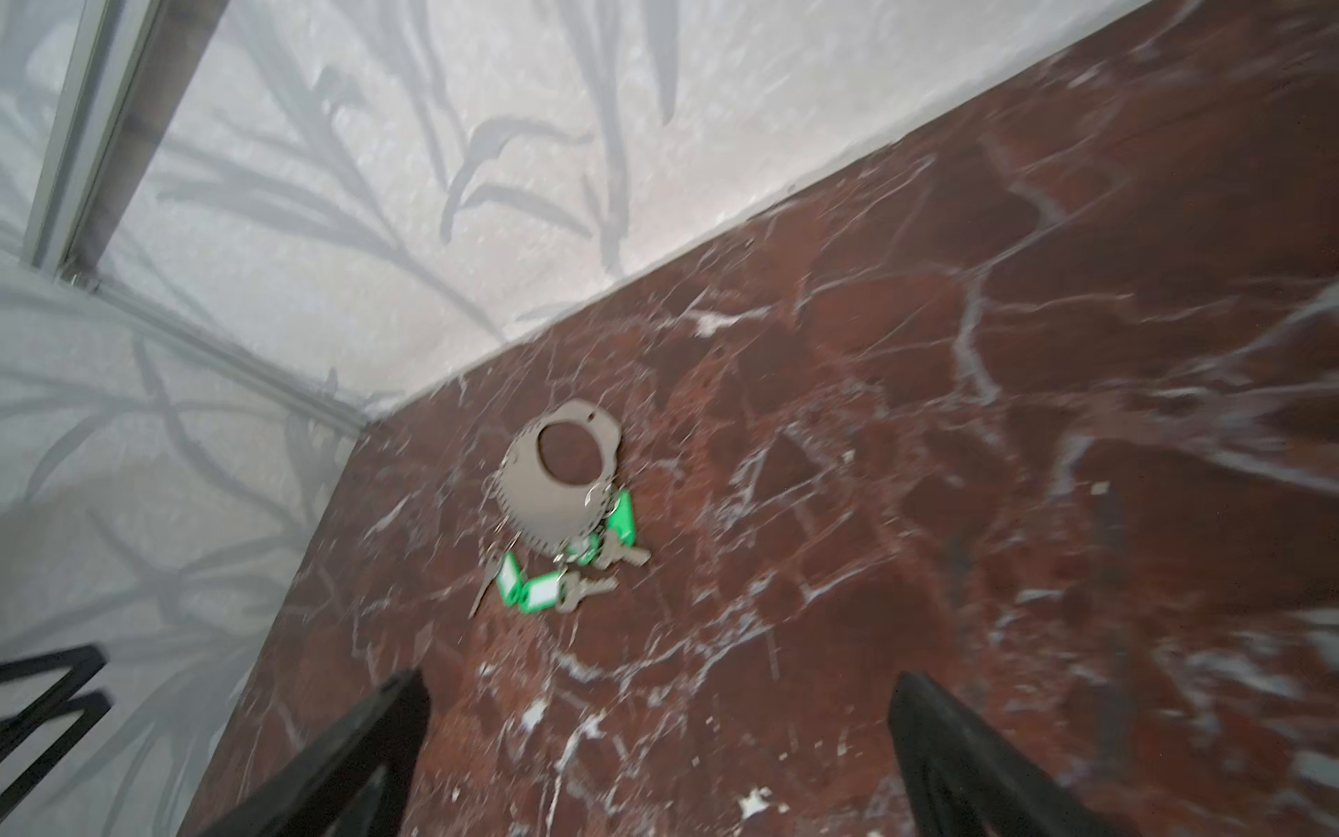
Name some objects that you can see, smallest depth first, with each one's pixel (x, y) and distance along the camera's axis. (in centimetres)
1. key with green cover: [621, 519], 34.1 cm
2. key with green cover: [586, 549], 34.1 cm
3. key with green cover: [541, 593], 35.6 cm
4. key with green cover: [510, 580], 38.3 cm

